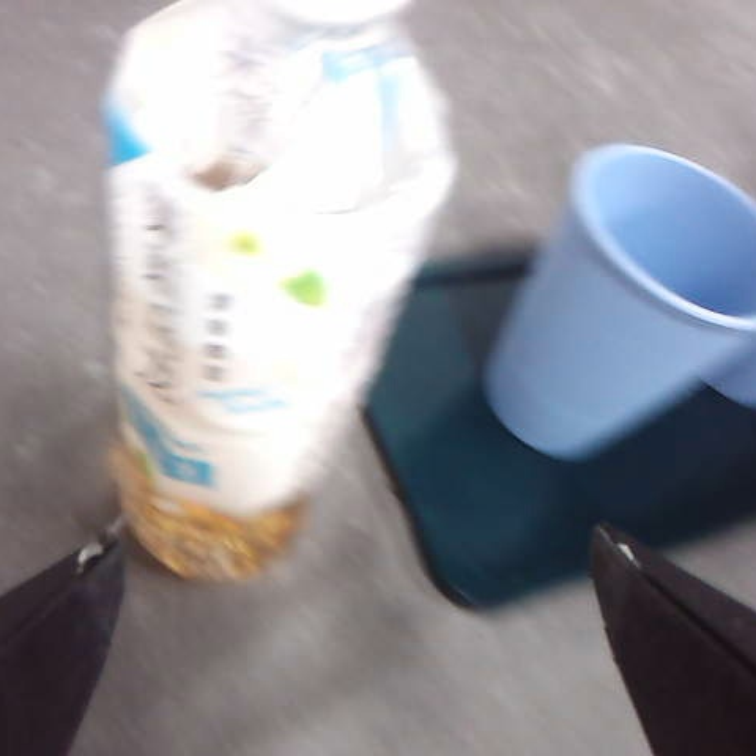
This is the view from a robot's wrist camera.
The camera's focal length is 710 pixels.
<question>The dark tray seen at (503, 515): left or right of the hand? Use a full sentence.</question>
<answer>Aligning the TCP with the dark tray seen at (503, 515) requires a shift to the right.</answer>
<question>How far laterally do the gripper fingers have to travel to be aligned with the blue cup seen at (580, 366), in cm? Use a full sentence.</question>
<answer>Seen from the wrist camera, the blue cup seen at (580, 366) is offset from the fingertips by 7.9 cm right.</answer>
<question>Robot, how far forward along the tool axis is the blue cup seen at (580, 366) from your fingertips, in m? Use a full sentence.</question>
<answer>Along where the gripper points, the separation between its tips and the blue cup seen at (580, 366) is 0.141 m.</answer>
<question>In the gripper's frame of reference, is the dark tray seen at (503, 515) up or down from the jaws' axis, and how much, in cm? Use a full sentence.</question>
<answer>The up/down offset of the dark tray seen at (503, 515) from the tool axis, in the tool frame, is 8.2 cm down.</answer>
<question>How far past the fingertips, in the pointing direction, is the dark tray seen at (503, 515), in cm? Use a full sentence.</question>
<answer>Counting only the direction the gripper points, the dark tray seen at (503, 515) is ahead of the jaw tips by 14.7 cm.</answer>
